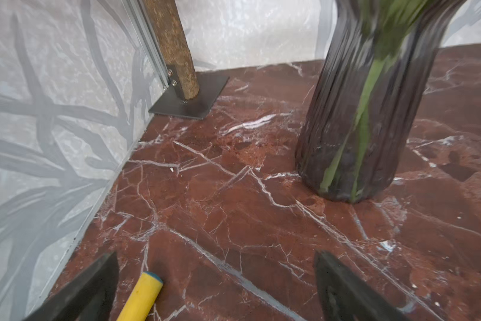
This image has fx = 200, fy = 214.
The fingertips will meet the vase @ (396,7) after a gripper-frame move of 9.9 cm right, 10.3 cm up and 6.8 cm forward.
